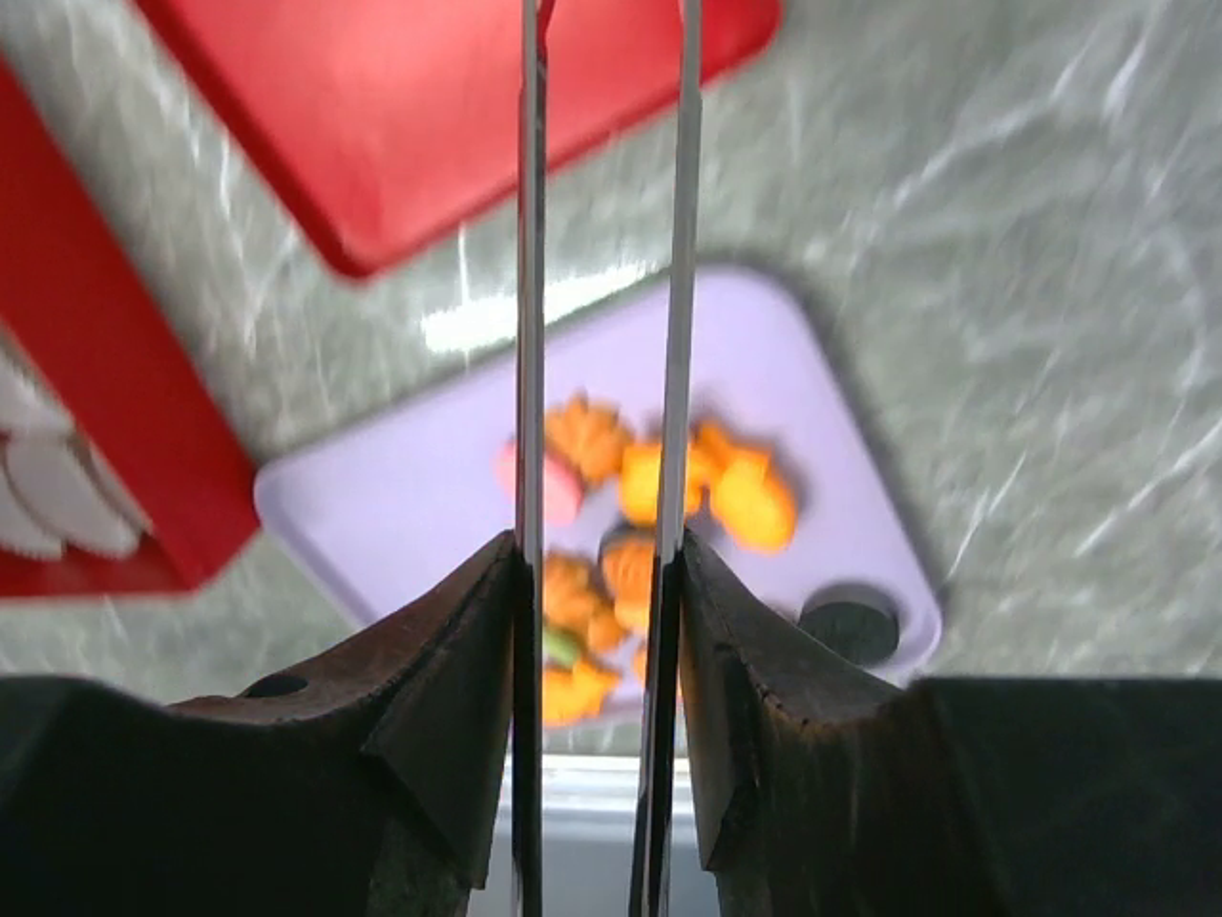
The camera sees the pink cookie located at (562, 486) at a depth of 33.2 centimetres.
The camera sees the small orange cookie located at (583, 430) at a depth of 32.3 centimetres.
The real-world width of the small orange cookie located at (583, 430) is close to 3.7 centimetres.
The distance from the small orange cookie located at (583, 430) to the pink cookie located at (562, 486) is 2.8 centimetres.
